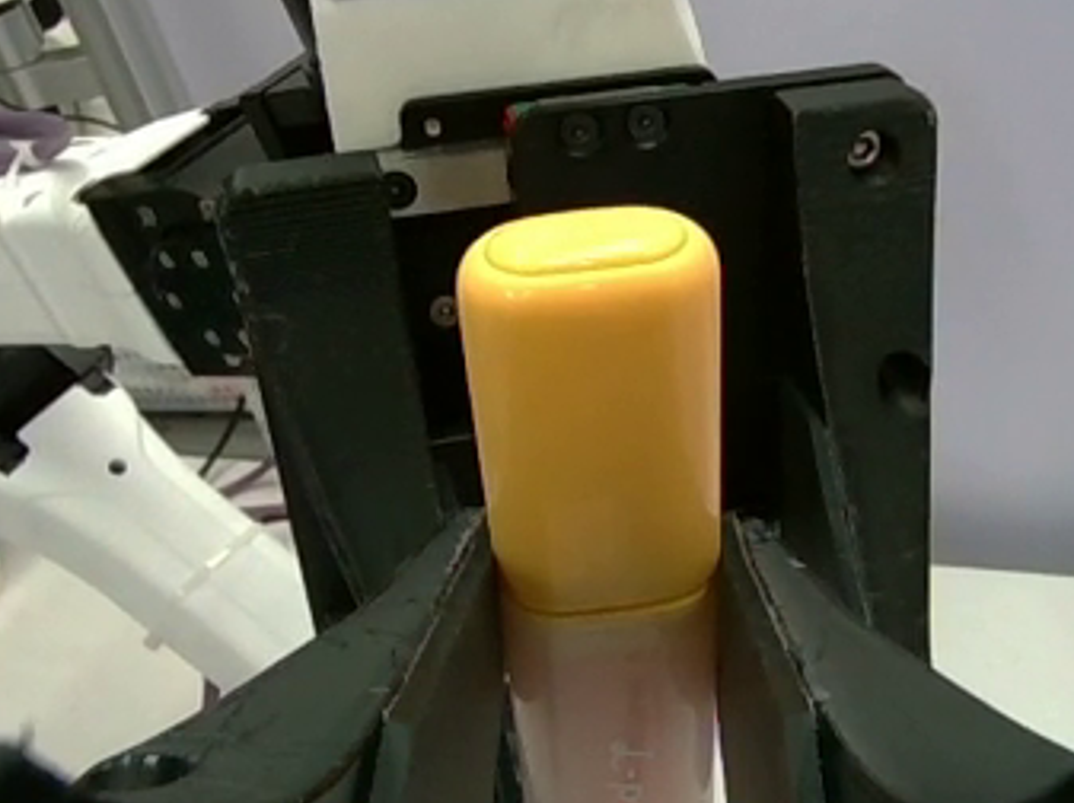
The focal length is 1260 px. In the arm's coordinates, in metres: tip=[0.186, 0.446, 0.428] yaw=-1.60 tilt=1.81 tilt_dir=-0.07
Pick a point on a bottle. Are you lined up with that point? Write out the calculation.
Bottle: pixel (587, 304)
Where the gripper would land if lowered straight down: (607, 537)
Error right in the image: about 0.006 m
Error up in the image: about -0.013 m (measured in the arm's xy plane; from this camera angle, the point appears above the landing spot)
Image right, in the arm's axes = (cos(yaw), sin(yaw)) = (cos(-1.60), sin(-1.60)) = (-0.029, -1.000)
Image up, in the arm's axes = (-sin(yaw), cos(yaw)) = (1.000, -0.029)
Move = error right * image right + error up * image up = 0.006 * (-0.029, -1.000) + (-0.013) * (1.000, -0.029) = (-0.013, -0.006) m
Target = tip + move = (0.186, 0.446) + (-0.013, -0.006) = (0.173, 0.440) m
Distance to move = sqrt((-0.013)^2 + (-0.006)^2) = 0.014 m
Lined up (within 0.02 m)? 0.014 < 0.02, so yes
